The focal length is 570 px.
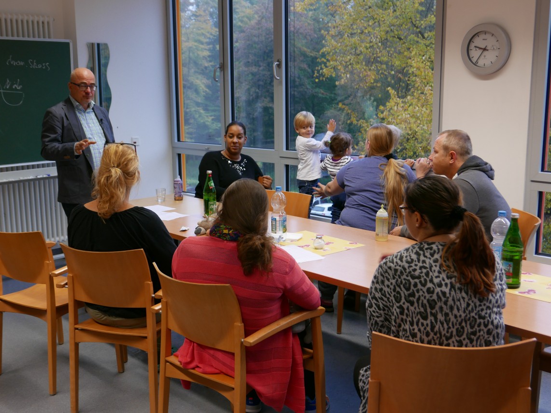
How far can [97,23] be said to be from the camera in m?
5.62

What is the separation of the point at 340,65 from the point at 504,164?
1.73 m

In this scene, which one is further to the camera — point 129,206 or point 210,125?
point 210,125

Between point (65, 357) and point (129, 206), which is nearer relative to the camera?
point (129, 206)

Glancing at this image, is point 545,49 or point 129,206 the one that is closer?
point 129,206

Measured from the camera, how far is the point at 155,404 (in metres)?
2.43

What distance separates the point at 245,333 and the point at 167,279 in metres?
0.35

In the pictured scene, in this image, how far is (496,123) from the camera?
407cm

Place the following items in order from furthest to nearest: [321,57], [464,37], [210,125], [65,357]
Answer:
1. [210,125]
2. [321,57]
3. [464,37]
4. [65,357]

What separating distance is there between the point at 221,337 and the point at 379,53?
3.42 m

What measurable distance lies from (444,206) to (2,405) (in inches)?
91.1

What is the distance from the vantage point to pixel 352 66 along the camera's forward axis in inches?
196

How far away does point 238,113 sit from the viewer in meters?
6.09

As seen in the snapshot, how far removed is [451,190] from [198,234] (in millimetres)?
1439

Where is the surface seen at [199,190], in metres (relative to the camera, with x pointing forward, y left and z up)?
(4.37, 0.59, 0.13)

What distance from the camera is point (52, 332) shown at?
8.99 ft

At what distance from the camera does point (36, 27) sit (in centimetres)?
512

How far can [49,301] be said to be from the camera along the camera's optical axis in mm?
2735

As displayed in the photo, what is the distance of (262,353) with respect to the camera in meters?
2.10

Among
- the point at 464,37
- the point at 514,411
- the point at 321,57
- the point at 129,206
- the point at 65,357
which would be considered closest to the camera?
the point at 514,411

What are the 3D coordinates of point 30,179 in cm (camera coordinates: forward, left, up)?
(494, 216, 24)

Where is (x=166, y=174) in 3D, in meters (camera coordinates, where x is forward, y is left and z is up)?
(6.63, 1.28, 0.38)

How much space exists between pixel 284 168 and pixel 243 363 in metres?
3.77
